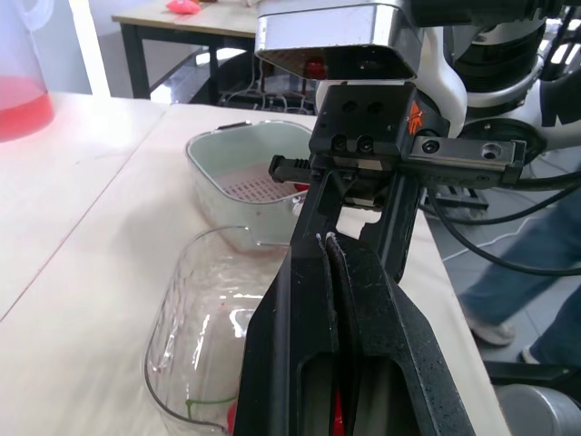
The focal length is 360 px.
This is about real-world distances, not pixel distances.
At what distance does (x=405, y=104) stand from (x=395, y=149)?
17 millimetres

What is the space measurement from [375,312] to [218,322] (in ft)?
0.829

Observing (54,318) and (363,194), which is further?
(54,318)

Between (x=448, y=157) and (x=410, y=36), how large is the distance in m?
0.044

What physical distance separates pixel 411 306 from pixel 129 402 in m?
0.245

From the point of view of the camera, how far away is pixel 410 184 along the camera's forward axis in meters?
0.133

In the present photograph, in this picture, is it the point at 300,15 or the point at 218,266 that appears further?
the point at 218,266

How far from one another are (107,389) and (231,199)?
17.2 cm

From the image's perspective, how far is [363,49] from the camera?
0.096m

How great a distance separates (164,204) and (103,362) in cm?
19.8

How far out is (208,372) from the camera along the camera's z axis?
0.847 ft

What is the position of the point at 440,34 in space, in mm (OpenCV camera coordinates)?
(56, -69, 133)

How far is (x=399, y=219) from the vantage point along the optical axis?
12.6 cm

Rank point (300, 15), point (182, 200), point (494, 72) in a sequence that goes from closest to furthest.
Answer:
point (300, 15) → point (494, 72) → point (182, 200)

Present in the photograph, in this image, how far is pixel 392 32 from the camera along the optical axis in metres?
0.092

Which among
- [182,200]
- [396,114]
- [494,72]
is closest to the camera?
[396,114]

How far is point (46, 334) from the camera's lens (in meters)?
0.278

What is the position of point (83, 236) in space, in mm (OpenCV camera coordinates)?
(-217, 20, 368)

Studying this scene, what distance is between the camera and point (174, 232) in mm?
378

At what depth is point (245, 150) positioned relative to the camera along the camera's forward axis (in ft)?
1.459

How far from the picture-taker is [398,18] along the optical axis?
9.3cm

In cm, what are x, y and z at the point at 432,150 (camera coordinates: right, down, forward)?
(5.1, -2.5, 13.1)

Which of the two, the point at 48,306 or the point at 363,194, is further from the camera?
the point at 48,306
